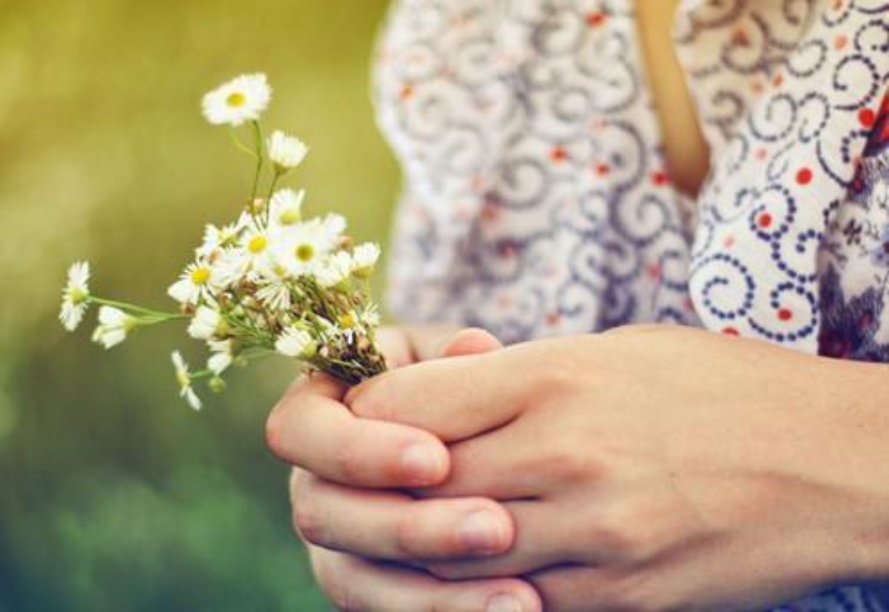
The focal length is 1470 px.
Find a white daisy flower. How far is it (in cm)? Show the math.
Pixel: (75, 296)
Edges: (68, 330), (80, 262)
Size in the image = √((80 − 68)² + (330 − 262)²) = 69 px
Real size ≈ 1.6 cm
Distance = focal length × real size / size in the image = 1470 × 1.6 / 69 = 34.1 cm
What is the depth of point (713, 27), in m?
0.442
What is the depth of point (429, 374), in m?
0.353
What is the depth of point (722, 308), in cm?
39.8
